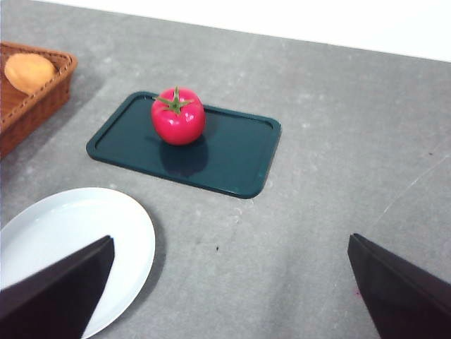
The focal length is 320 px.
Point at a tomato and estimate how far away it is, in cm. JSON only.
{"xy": [177, 113], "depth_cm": 43.3}
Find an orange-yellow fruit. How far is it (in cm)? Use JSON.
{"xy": [29, 70], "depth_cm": 48.9}
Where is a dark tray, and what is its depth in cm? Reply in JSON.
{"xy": [227, 162], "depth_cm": 45.2}
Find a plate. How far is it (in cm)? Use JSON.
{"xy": [63, 222], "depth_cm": 38.5}
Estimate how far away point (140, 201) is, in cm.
41.2
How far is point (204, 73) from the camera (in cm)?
60.9
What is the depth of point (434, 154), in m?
0.47
